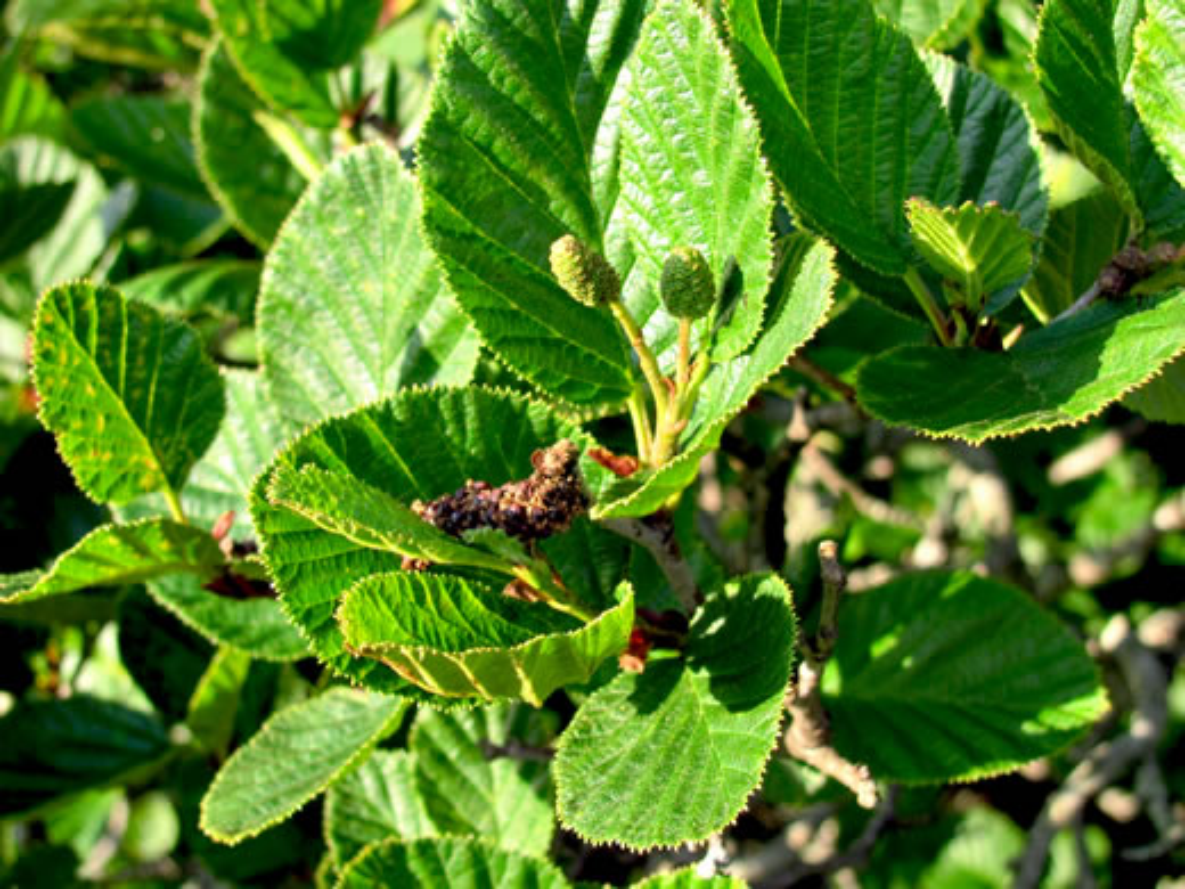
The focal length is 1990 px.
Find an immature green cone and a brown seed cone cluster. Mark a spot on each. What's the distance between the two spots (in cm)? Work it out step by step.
Immature green cone: pixel (584, 272), depth: about 31.4 cm
Brown seed cone cluster: pixel (516, 500), depth: about 31.0 cm
Gap across the image: about 3.7 cm
Depth gap = 31.4 - 31.0 = 0.4 cm
Straight-line distance = sqrt(gap across the image^2 + depth gap^2) = sqrt(3.7^2 + 0.4^2) = 3.7 cm
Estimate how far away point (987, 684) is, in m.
0.399
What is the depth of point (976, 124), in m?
0.367
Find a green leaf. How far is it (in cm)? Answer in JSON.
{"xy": [406, 475], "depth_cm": 33.2}
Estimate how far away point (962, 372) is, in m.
0.340
